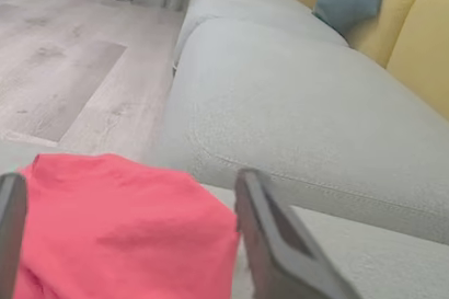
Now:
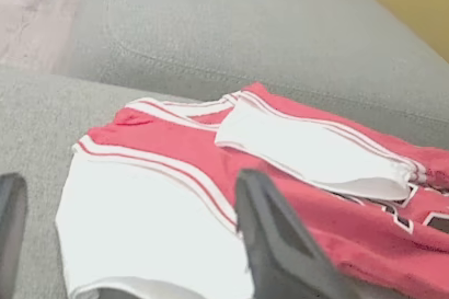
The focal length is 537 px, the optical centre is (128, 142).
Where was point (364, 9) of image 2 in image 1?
[430, 126]
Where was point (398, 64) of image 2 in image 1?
out of view
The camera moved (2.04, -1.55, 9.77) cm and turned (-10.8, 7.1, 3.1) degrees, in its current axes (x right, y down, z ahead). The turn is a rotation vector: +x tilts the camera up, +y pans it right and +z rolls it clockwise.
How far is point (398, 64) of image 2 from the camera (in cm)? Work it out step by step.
In image 1: out of view, so can't triangulate
Depth by eye ≈ 69.3 cm
